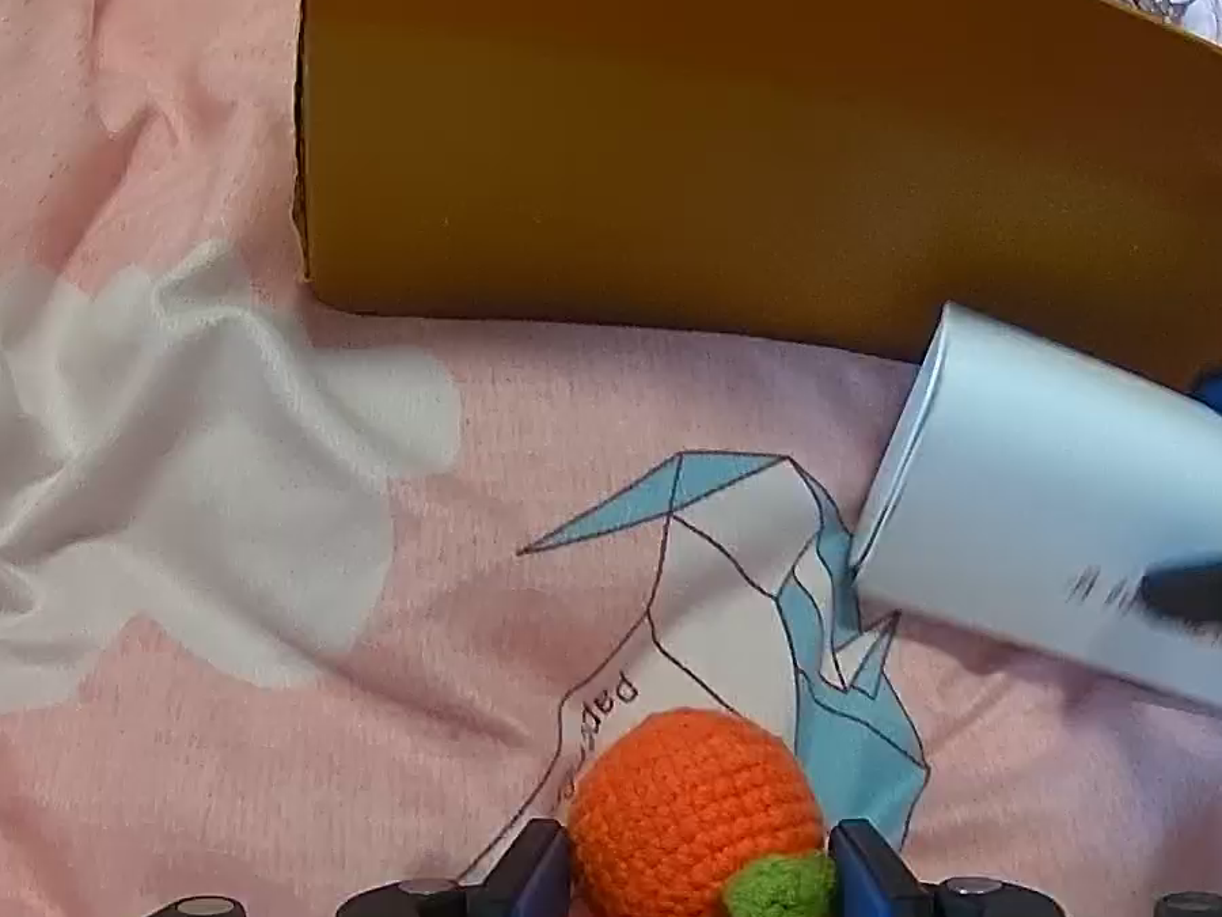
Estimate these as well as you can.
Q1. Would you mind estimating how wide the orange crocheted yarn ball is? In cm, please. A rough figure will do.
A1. 4

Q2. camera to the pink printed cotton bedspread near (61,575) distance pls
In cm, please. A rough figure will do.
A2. 17

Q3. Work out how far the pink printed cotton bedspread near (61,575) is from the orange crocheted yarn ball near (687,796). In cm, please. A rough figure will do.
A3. 13

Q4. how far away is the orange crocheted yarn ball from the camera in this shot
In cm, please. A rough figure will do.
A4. 14

